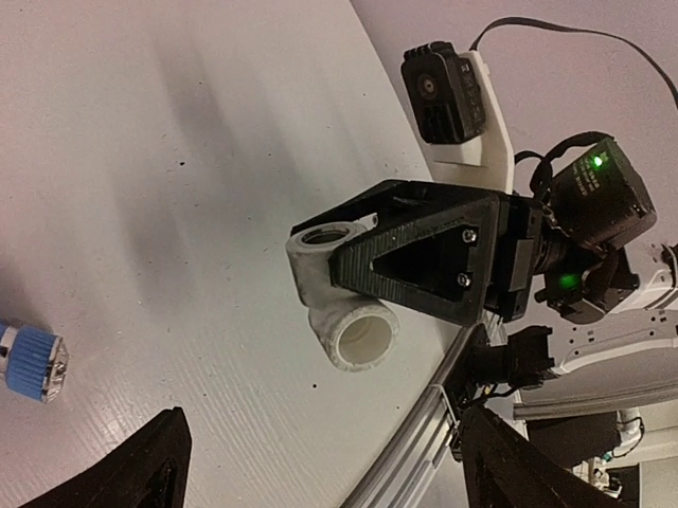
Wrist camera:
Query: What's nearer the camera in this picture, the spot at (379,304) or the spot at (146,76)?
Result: The spot at (379,304).
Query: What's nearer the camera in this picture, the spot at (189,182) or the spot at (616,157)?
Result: The spot at (616,157).
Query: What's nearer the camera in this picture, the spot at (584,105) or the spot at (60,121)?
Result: The spot at (60,121).
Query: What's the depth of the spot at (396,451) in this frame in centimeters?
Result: Approximately 36.2 centimetres.
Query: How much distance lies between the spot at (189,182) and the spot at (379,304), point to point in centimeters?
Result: Approximately 19.1 centimetres.
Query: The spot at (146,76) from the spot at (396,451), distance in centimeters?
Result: Approximately 45.4 centimetres.
